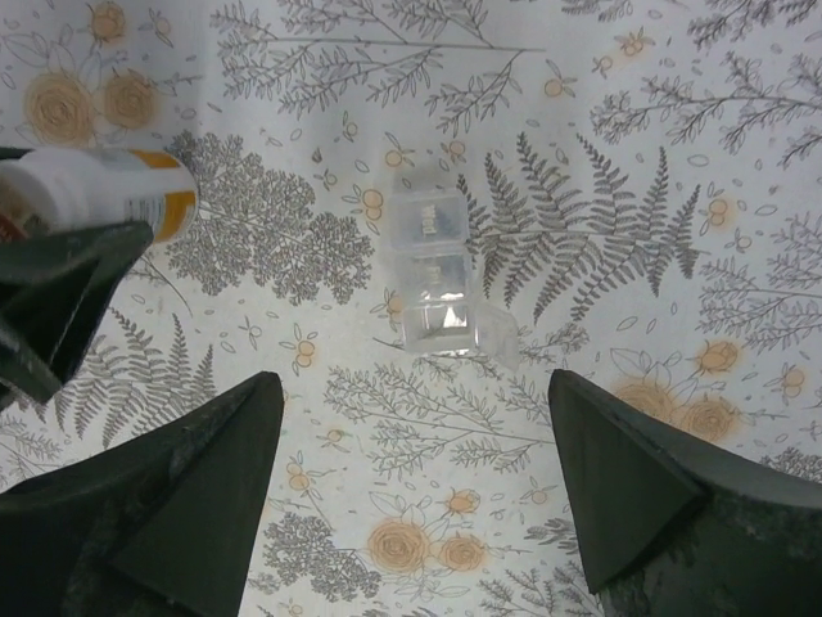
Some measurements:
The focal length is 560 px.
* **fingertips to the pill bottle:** 16.7 centimeters
